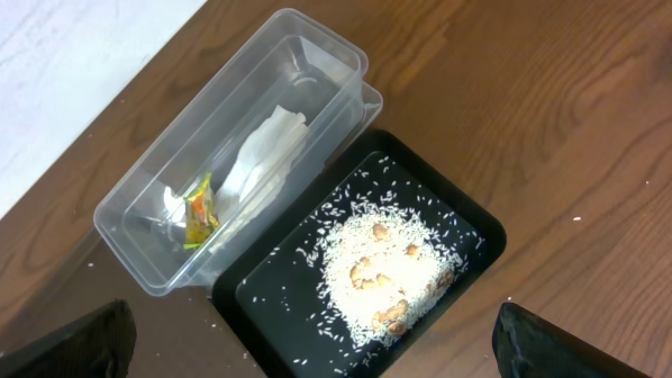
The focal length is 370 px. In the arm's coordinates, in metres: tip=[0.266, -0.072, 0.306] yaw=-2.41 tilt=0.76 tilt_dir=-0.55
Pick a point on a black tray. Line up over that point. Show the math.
Black tray: pixel (271, 322)
Going straight down, the gripper lands at: (388, 317)
Gap right in the image: about -0.131 m
Gap up in the image: about -0.006 m
Image right, in the arm's axes = (cos(yaw), sin(yaw)) = (cos(-2.41), sin(-2.41)) = (-0.744, -0.668)
Image up, in the arm's axes = (-sin(yaw), cos(yaw)) = (0.668, -0.744)
Move = gap right * image right + gap up * image up = -0.131 * (-0.744, -0.668) + (-0.006) * (0.668, -0.744) = (0.093, 0.092) m
Target = tip + move = (0.266, -0.072) + (0.093, 0.092) = (0.359, 0.020) m
Distance to move = sqrt(0.093^2 + 0.092^2) = 0.131 m
Lined up already (within 0.02 m)? 0.131 >= 0.02, so no
